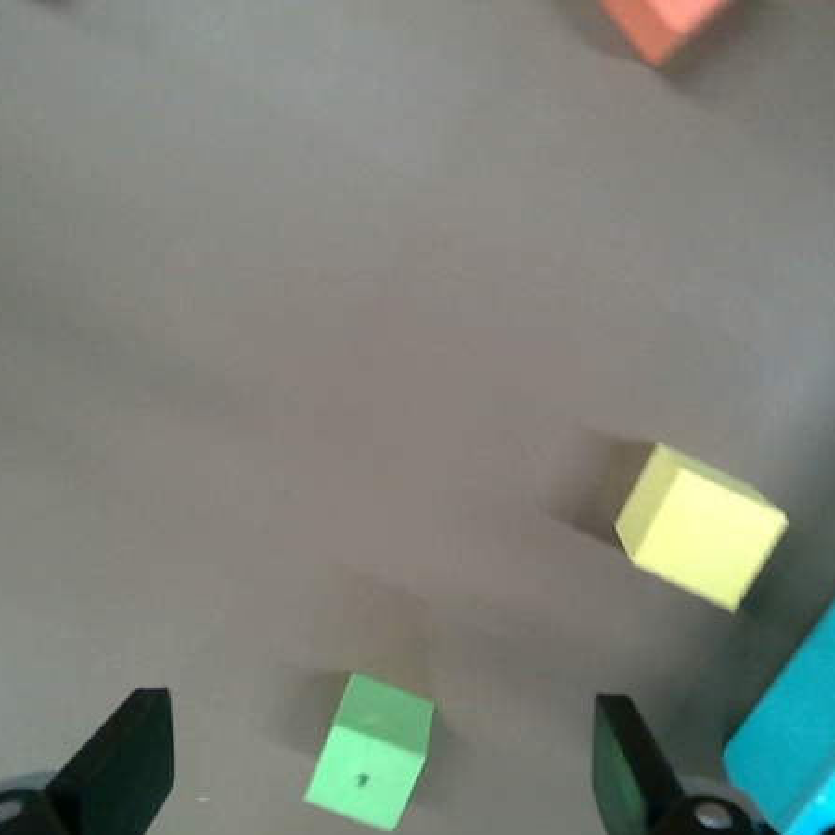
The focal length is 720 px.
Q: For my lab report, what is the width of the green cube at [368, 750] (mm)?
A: 61 mm
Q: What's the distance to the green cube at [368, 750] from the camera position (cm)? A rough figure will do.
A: 44 cm
